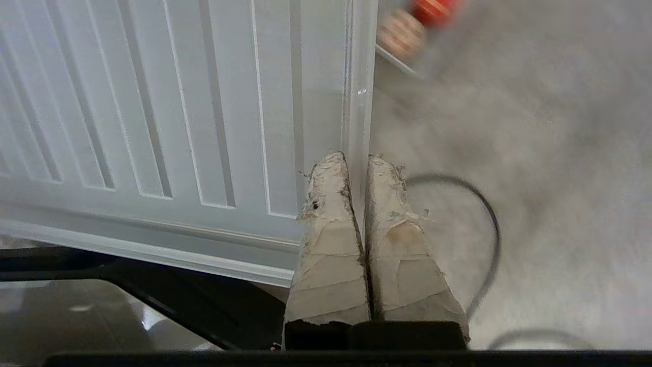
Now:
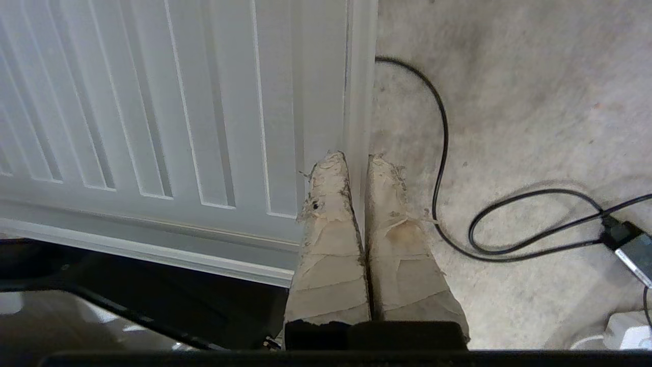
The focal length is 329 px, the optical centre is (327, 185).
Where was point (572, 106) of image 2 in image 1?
[570, 155]
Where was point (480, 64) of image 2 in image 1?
[490, 117]
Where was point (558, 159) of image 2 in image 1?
[561, 201]
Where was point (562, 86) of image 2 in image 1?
[560, 138]
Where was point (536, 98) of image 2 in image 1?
[539, 147]
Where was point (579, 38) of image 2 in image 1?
[572, 99]
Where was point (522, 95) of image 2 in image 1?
[527, 143]
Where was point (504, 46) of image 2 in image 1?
[510, 103]
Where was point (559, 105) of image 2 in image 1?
[559, 154]
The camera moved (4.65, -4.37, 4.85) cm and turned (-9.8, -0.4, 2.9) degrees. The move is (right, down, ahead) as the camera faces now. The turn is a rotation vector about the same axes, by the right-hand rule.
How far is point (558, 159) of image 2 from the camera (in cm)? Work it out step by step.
Same point in image 1: (561, 201)
Lens distortion: small
Corrected for the turn = (561, 201) rotated by (9.8, 0.4, -2.9) degrees = (566, 132)
Disparity in y = 132 - 159 = -27 px
Pixels from centre = 132 - 185 = -53 px
Depth = (focal length * move down - pixels from centre * move ahead) / disparity = (329 * (-4.37) - (-53) * 4.85) / (-27) = (-1437.73 - (-257.05)) / (-27) = -1180.68 / (-27) = 43.7 cm
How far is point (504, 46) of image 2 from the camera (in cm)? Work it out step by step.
Same point in image 1: (510, 103)
Lens distortion: small
Corrected for the turn = (510, 103) rotated by (9.8, 0.4, -2.9) degrees = (519, 29)
Disparity in y = 29 - 46 = -17 px
Pixels from centre = 29 - 185 = -156 px
Depth = (focal length * move down - pixels from centre * move ahead) / disparity = (329 * (-4.37) - (-156) * 4.85) / (-17) = (-1437.73 - (-756.6)) / (-17) = -681.13 / (-17) = 40.1 cm
